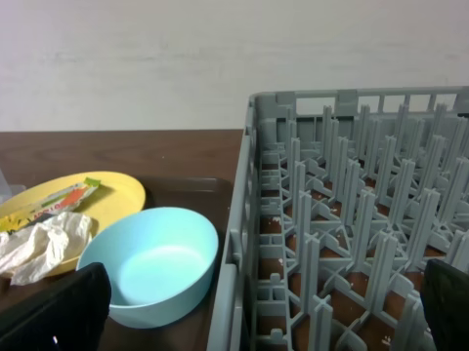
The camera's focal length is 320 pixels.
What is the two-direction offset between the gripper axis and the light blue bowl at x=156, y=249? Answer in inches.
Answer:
You'd move 4.3 in left and 5.6 in down.
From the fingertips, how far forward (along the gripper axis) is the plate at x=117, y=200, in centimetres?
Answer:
30.5 cm.
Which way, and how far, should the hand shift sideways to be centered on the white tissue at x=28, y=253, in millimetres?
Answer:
Probably 233 mm left.
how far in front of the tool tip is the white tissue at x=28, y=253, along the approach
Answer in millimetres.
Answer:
About 181 mm.
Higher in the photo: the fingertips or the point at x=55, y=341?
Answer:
The fingertips are higher in the photo.
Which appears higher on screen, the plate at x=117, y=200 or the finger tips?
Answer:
In the frame, the plate at x=117, y=200 appears higher than the finger tips.
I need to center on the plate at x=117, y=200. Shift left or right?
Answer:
That's left.
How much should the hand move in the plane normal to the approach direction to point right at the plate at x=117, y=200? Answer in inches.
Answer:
It's 7.7 in left and 5.5 in down.
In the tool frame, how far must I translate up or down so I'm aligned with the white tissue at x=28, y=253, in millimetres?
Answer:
It's 132 mm down.
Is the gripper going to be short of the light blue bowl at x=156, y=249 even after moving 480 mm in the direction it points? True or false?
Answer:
False
